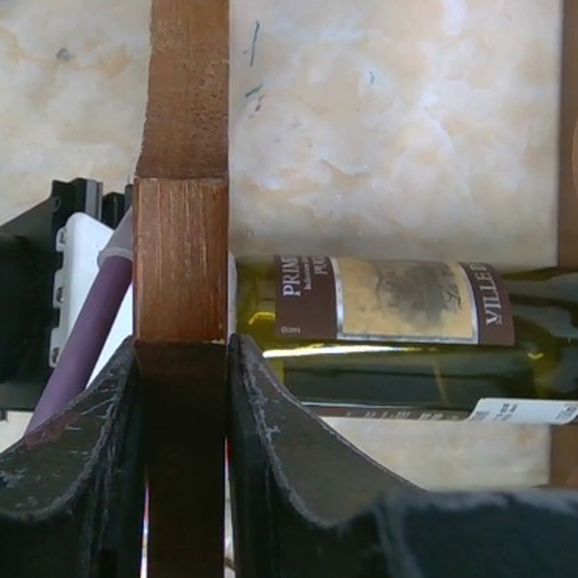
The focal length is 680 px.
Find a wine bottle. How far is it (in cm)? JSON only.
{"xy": [431, 341], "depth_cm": 28.3}
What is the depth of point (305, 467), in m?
0.079
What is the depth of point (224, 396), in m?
0.120
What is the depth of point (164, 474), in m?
0.121
